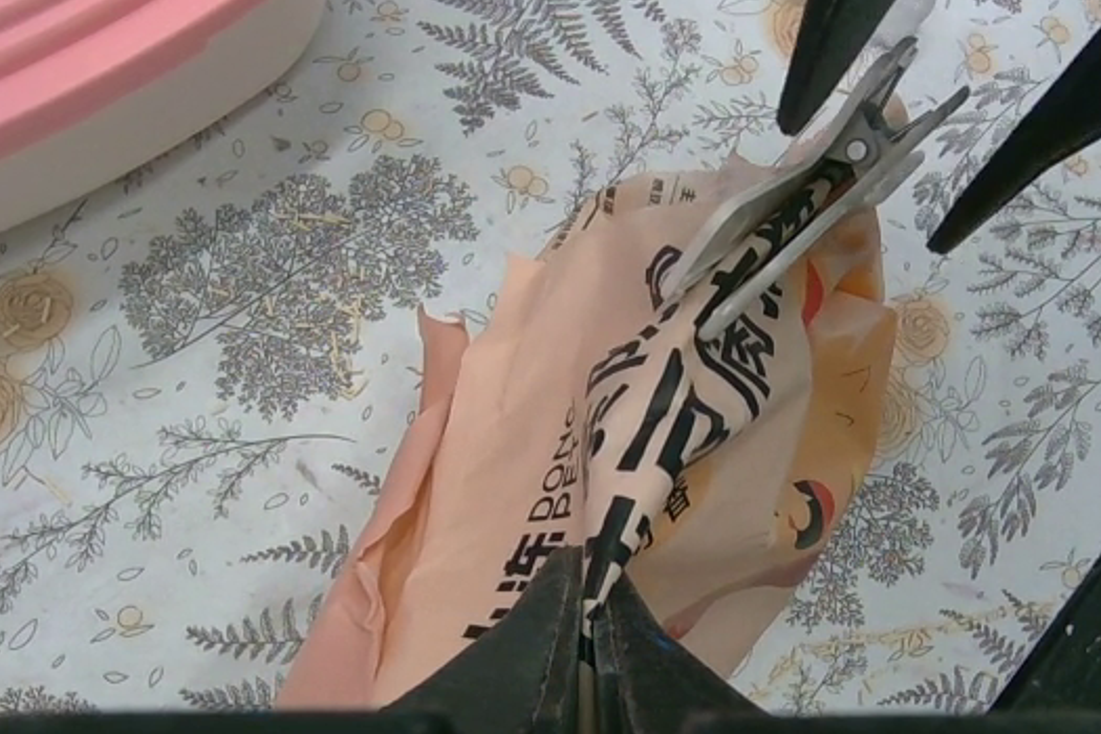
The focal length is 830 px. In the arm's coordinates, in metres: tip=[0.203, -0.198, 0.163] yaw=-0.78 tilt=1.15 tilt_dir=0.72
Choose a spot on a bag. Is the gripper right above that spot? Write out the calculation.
Bag: at (749, 489)
Where the gripper would land: (588, 572)
Gap right in the picture ≈ 0.035 m
Gap up in the picture ≈ 0.019 m
Picture right, in the arm's axes = (cos(yaw), sin(yaw)) = (cos(-0.78), sin(-0.78)) = (0.711, -0.703)
Picture up, in the arm's axes = (-sin(yaw), cos(yaw)) = (0.703, 0.711)
Move = gap right × picture right + gap up × picture up = 0.035 × (0.711, -0.703) + 0.019 × (0.703, 0.711) = (0.038, -0.011) m
Goal = tip + move = (0.203, -0.198) + (0.038, -0.011) = (0.241, -0.209) m
Distance to move = √(0.038² + (-0.011)²) = 0.040 m
Lined up (within 0.02 m)? 0.040 ≥ 0.02, so no
